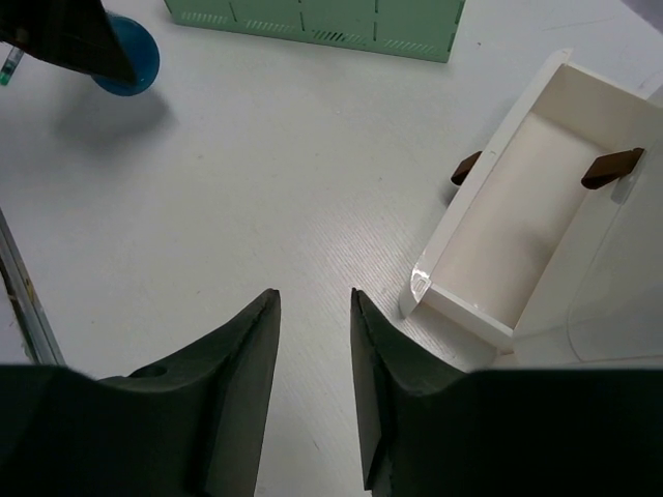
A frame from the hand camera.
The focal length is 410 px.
Operator: What's the camera's distance to the spot at pixel column 53, row 29?
Robot: The z-distance from the camera to the spot at pixel column 53, row 29 is 286mm.
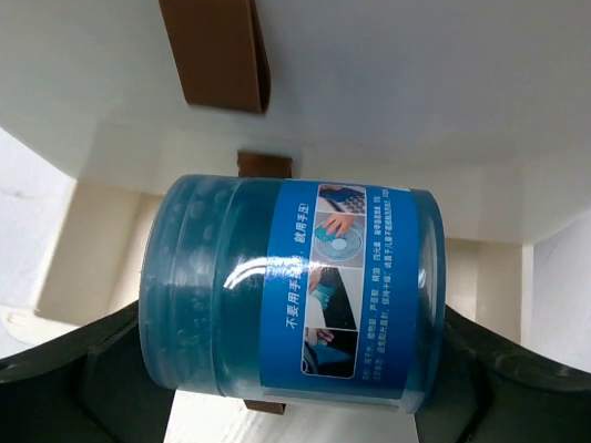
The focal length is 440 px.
Operator: What's the camera's distance to the spot at pixel column 334, row 373?
Robot: The z-distance from the camera to the spot at pixel column 334, row 373 is 88mm.
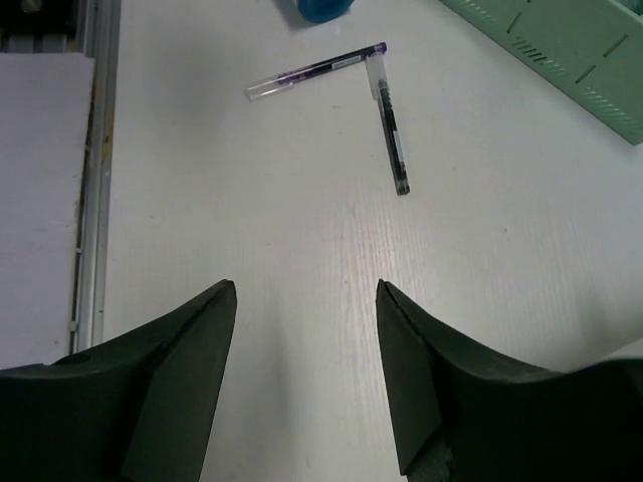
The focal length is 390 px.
Operator: What's the camera's distance to the spot at pixel column 385, row 131?
Robot: The z-distance from the camera to the spot at pixel column 385, row 131 is 359mm.
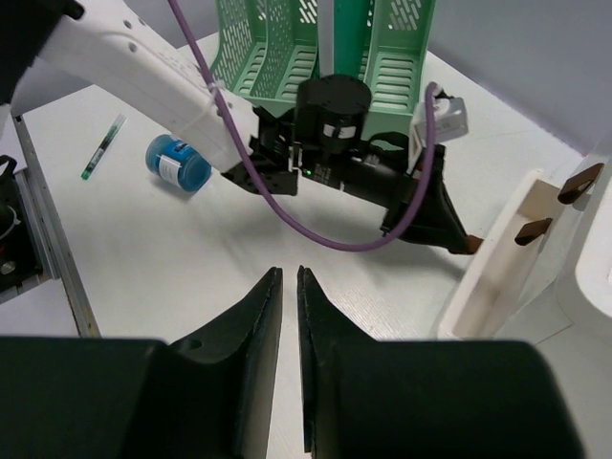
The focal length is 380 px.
Operator: What's the camera's distance to the spot at pixel column 528, row 90?
Robot: The z-distance from the camera to the spot at pixel column 528, row 90 is 596mm.
